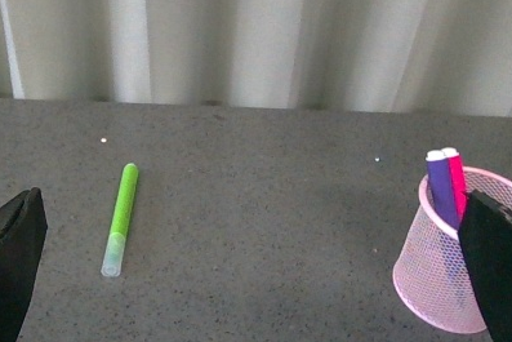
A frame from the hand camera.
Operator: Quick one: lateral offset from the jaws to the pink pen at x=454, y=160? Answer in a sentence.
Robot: Seen from the wrist camera, the pink pen at x=454, y=160 is offset from the fingertips by 17.8 cm to the right.
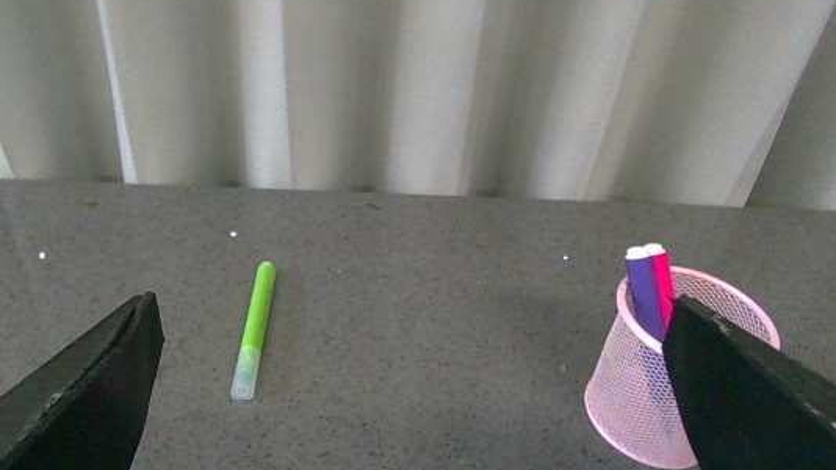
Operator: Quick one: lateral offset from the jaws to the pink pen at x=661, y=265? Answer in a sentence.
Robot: Seen from the wrist camera, the pink pen at x=661, y=265 is offset from the fingertips by 17.7 cm to the right.
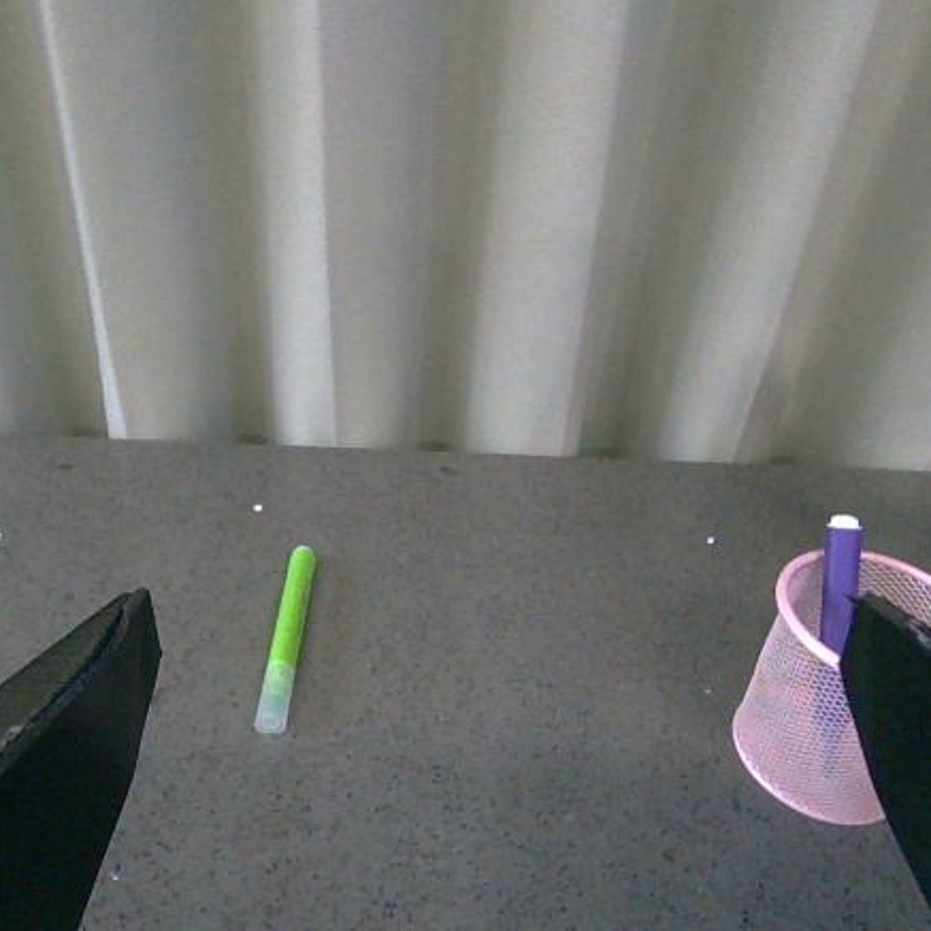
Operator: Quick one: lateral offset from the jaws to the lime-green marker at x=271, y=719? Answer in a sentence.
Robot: Seen from the wrist camera, the lime-green marker at x=271, y=719 is offset from the fingertips by 8.0 cm to the left.
